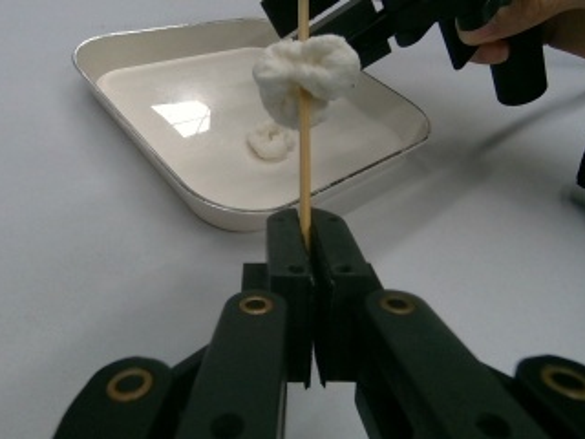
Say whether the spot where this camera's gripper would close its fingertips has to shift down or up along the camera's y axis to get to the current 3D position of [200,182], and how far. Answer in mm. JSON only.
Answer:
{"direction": "up", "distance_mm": 24}

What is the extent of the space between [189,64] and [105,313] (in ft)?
0.558

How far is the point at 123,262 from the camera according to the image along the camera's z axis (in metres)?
0.137

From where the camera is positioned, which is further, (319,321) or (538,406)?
(319,321)

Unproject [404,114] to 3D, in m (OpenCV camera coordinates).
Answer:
(0.064, -0.060, 0.233)

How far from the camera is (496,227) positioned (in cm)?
20.2

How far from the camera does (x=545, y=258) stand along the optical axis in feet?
0.637

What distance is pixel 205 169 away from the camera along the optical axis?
178 millimetres

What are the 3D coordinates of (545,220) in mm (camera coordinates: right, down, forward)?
(131, 0, 216)

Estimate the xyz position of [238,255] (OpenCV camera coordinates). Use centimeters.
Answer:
(-2.1, 1.4, 15.2)

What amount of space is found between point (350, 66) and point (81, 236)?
0.112 m

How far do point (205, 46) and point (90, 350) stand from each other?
203mm

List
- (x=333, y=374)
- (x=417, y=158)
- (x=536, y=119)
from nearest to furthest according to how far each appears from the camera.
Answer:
(x=333, y=374), (x=417, y=158), (x=536, y=119)

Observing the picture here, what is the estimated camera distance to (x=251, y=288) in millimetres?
80

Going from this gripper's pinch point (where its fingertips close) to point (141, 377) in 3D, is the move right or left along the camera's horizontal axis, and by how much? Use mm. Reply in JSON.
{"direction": "left", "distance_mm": 22}

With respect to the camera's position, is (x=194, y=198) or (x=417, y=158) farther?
(x=417, y=158)

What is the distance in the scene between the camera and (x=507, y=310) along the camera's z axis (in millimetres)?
166

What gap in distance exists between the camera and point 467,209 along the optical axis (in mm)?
207

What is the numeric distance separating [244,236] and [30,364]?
0.273ft

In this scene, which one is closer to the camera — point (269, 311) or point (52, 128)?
point (269, 311)

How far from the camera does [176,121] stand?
0.197 meters

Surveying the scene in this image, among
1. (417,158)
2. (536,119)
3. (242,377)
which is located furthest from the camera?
(536,119)

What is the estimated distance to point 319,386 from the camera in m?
0.124

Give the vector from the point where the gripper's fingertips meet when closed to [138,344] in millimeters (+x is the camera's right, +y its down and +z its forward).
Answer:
(-48, 31, 5)

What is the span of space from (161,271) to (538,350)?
143 millimetres

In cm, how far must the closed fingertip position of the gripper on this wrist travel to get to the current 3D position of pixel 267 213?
3.6

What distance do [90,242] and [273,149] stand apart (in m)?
0.091
